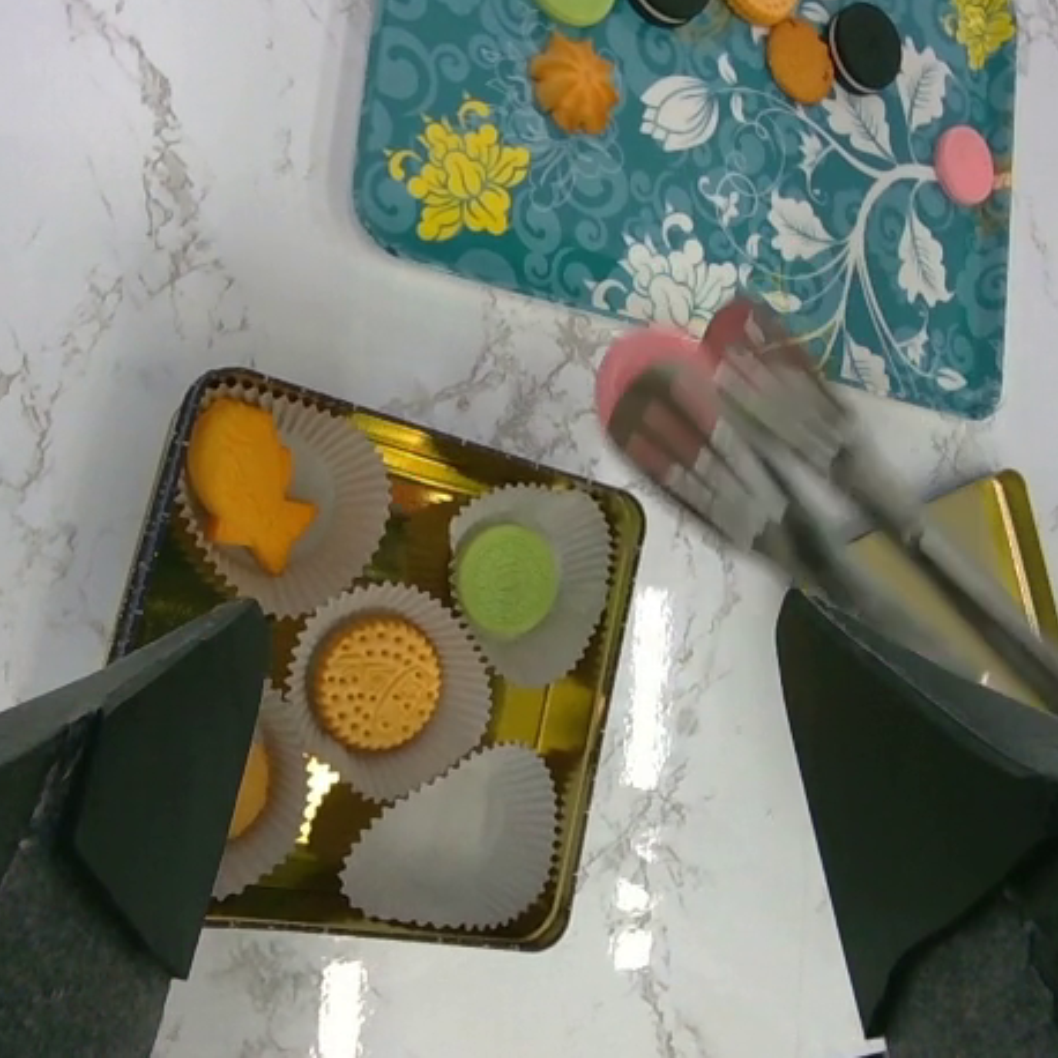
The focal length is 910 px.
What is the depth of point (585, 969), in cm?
38.6
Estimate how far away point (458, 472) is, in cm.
33.5
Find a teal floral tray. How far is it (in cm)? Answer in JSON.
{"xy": [714, 190], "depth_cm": 43.2}
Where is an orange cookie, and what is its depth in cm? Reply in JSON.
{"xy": [798, 54], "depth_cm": 45.5}
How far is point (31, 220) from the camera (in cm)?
30.3
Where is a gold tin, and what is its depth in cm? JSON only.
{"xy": [437, 470], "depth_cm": 33.2}
